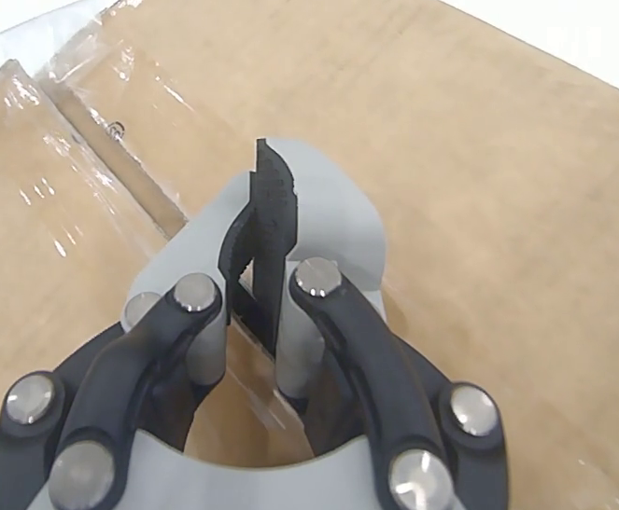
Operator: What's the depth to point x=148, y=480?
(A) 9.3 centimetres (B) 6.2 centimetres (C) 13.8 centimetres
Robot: B
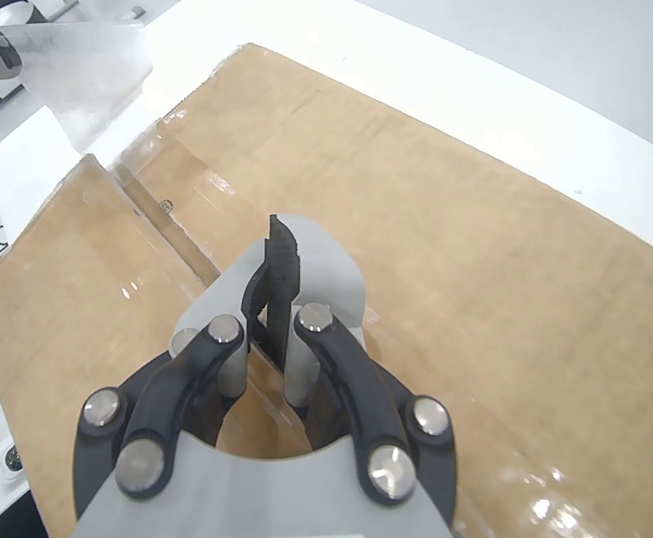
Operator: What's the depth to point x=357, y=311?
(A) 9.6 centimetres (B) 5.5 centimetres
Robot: A
